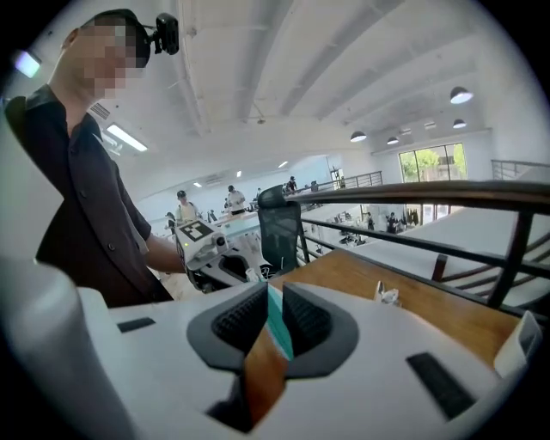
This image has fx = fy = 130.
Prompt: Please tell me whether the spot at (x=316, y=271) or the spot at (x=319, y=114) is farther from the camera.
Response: the spot at (x=319, y=114)

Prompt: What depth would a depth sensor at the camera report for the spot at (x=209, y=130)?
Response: roughly 3.06 m

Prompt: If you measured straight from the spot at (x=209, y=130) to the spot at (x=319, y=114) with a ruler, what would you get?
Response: roughly 3.90 m

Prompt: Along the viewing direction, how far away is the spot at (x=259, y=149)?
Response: roughly 3.92 m

